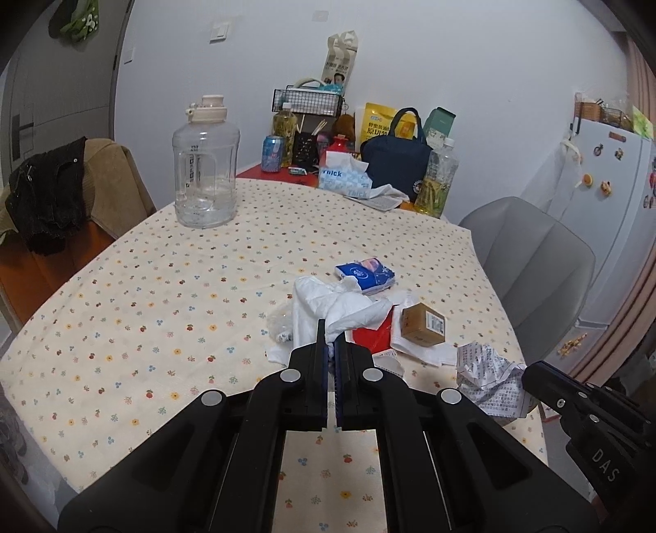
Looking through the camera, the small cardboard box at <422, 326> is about 228 mm away.
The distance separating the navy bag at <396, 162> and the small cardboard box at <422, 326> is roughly 595 mm.
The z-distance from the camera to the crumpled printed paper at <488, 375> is 133 mm.
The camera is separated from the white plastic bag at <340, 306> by 122 mm.
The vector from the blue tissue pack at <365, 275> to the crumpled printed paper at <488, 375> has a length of 220 mm.
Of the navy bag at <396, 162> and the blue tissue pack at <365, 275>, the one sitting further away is the navy bag.
